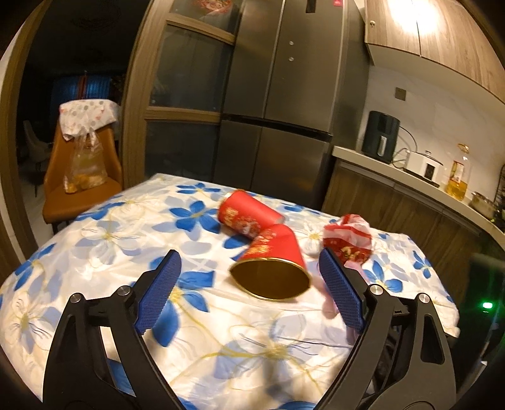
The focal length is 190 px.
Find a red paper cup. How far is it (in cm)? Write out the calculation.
Position in the image: (240, 212)
Opposite edges: (239, 232), (259, 201)
Span in the image = √((259 − 239)² + (232 − 201)²) = 37 px
Actual span ≈ 5.5 cm
Distance from the camera = focal length × actual span ÷ span in the image = 190 × 5.5 ÷ 37 = 28.2 cm
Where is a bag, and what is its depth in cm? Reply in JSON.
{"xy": [347, 237], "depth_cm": 23.9}
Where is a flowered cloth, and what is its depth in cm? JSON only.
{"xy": [225, 348], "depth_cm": 12.7}
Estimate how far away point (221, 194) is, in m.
0.443
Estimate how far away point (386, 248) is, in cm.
35.9
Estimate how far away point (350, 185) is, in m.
0.850
